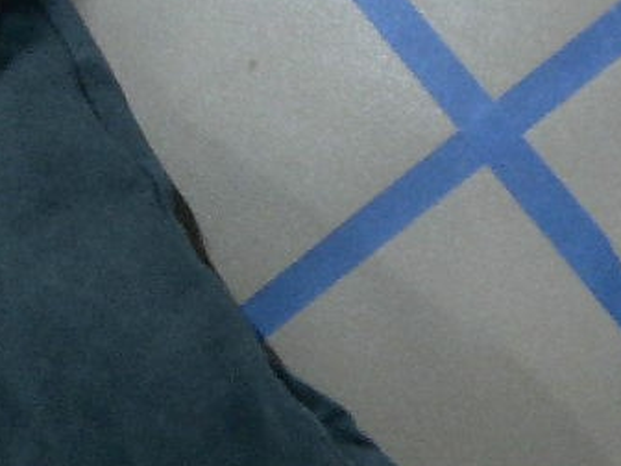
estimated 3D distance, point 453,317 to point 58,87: 117 mm.
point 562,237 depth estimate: 183 mm.
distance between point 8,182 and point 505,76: 122 mm.
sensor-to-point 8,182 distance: 214 mm.
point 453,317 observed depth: 187 mm.
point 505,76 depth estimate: 195 mm.
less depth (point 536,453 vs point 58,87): Point 536,453.
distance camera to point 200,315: 196 mm.
